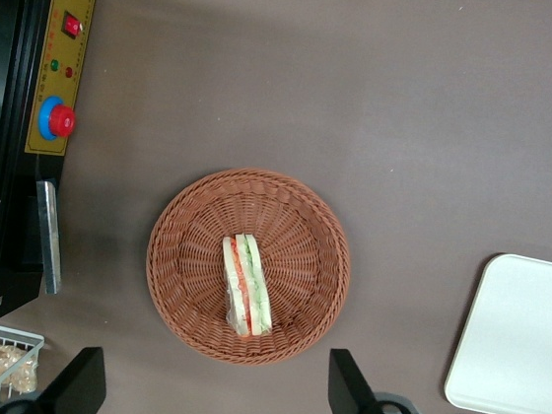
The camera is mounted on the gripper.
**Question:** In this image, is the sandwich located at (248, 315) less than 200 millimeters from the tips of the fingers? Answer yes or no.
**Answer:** no

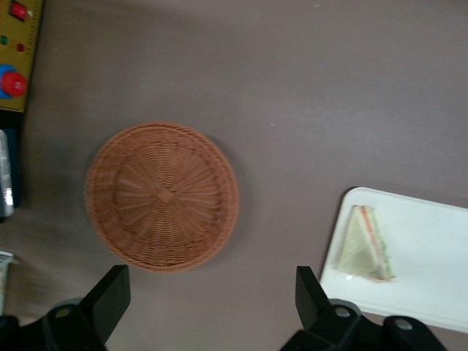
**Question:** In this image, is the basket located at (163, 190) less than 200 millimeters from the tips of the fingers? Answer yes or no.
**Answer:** no

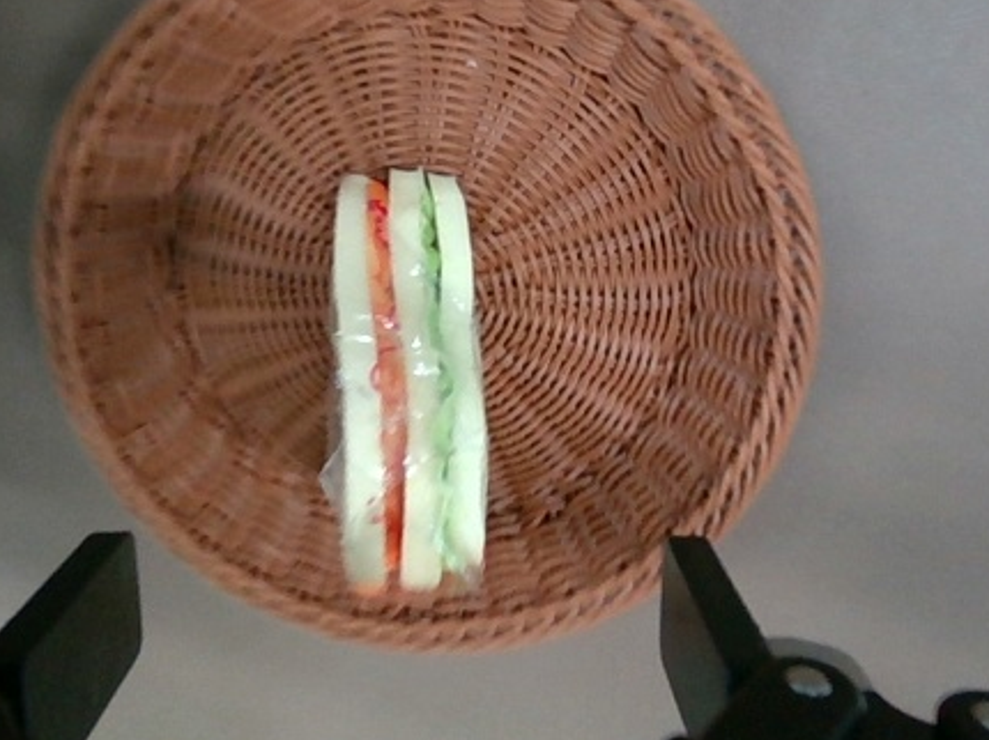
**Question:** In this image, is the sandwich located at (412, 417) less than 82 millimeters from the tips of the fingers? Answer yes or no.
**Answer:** no

